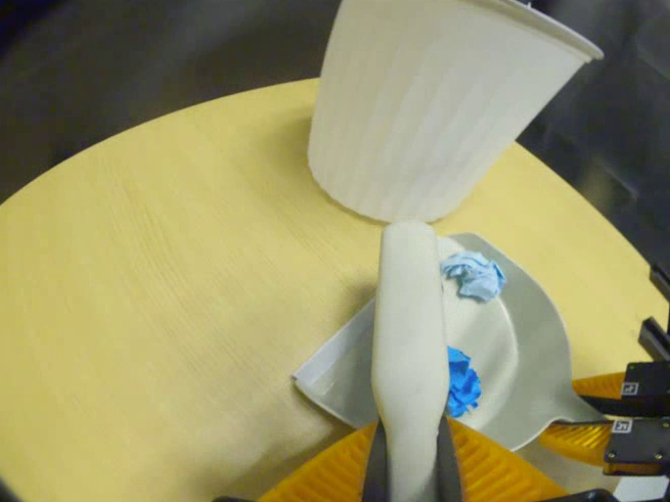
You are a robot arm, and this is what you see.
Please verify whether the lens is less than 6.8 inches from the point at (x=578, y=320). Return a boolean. false
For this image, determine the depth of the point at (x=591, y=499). about 4.2 centimetres
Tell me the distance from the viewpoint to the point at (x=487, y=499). about 6.4 centimetres
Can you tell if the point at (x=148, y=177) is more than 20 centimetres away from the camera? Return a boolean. true
